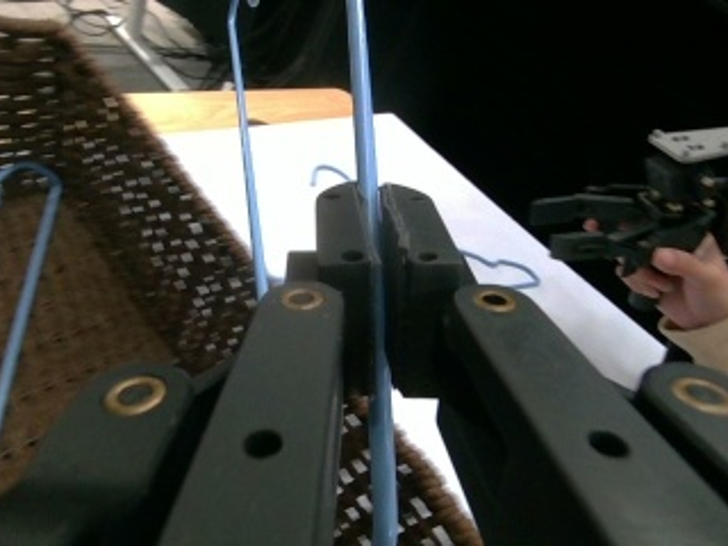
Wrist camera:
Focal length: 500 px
Along the viewing direction, how far away is pixel x=3, y=23?
A) 15.2 cm
B) 26.8 cm
C) 8.6 cm
D) 4.9 cm
Answer: B
Pixel x=417, y=242 is how far from pixel x=697, y=285?
A) 21.7 cm
B) 42.9 cm
C) 11.0 cm
Answer: B
what depth is pixel x=697, y=285 at
A) 27.8 cm
B) 42.6 cm
Answer: B
How far back from the lens is pixel x=417, y=242?
A) 16.4 cm
B) 9.3 cm
C) 51.1 cm
D) 29.0 cm
Answer: B
